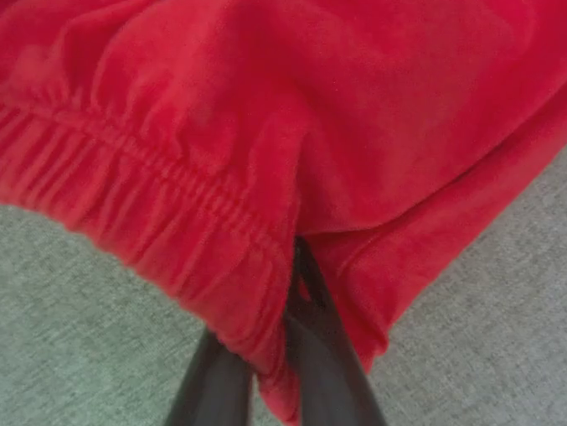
Estimate how far the spot at (384,59) lies from the spot at (280,275) in the physical scene. Give it in m. 0.054 metres.
I want to know how far the spot at (36,128) is from the spot at (456,288). Give it in m. 0.106 metres.
Say the depth of the spot at (456,288). Give it in m. 0.111 metres.
How much depth separates the spot at (36,128) from the spot at (469,267)? Give it in m. 0.034 metres.
What's the straight distance from the spot at (469,267) over to the spot at (482,121)? Give it in m. 0.039 metres.
